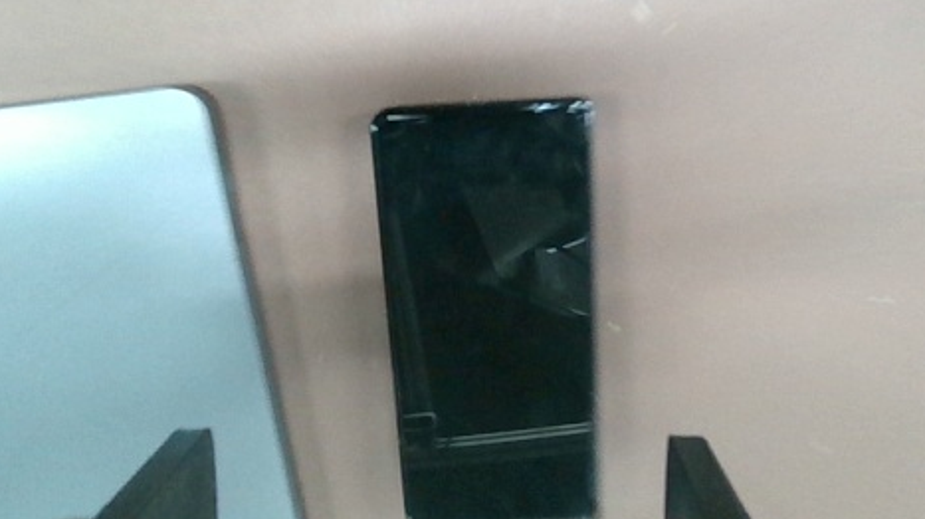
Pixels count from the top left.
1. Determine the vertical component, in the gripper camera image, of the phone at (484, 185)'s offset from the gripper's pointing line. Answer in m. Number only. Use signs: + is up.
0.046
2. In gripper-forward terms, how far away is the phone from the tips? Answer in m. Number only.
0.086
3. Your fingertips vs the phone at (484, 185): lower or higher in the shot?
lower
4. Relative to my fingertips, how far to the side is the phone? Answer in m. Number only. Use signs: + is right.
0.007
